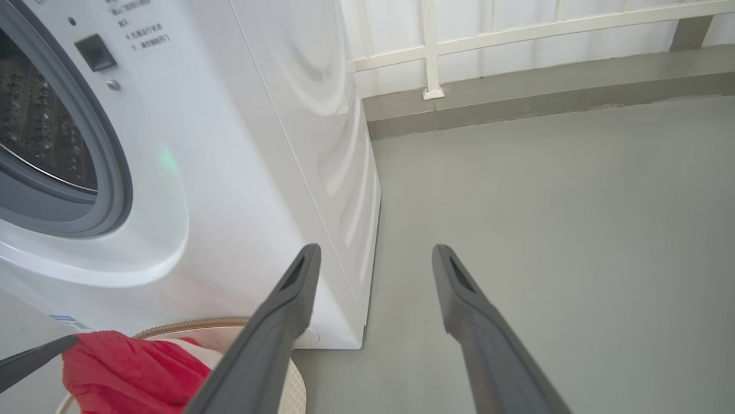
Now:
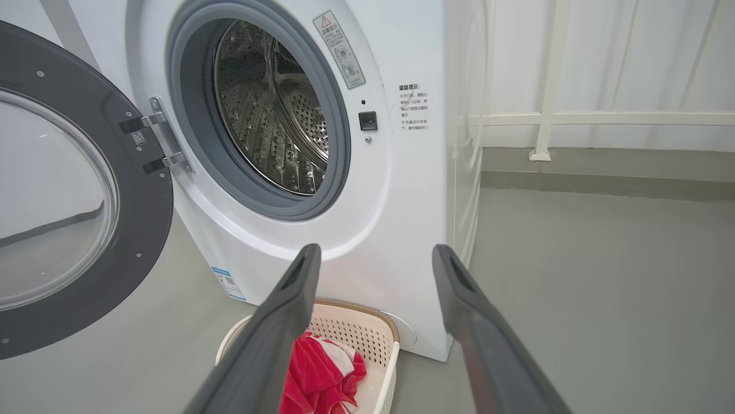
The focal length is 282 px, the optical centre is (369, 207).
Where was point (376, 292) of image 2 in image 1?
[243, 298]
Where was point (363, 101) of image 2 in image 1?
[70, 20]
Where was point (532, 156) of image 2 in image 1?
[425, 95]
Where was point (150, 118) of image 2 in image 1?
out of view
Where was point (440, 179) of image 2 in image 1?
[232, 125]
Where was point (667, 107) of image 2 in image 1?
[544, 20]
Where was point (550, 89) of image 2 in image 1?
[429, 15]
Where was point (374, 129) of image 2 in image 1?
[111, 64]
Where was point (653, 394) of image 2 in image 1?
[573, 319]
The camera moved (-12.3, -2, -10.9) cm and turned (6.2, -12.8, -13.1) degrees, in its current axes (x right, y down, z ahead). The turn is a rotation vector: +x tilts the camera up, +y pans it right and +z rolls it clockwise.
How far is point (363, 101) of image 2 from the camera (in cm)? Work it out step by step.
Match in image 1: (70, 20)
Lens distortion: too large to triangulate
Estimated depth ≈ 34.1 cm
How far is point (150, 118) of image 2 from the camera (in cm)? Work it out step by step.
Match in image 1: out of view, so can't triangulate
Estimated depth ≈ 48.3 cm
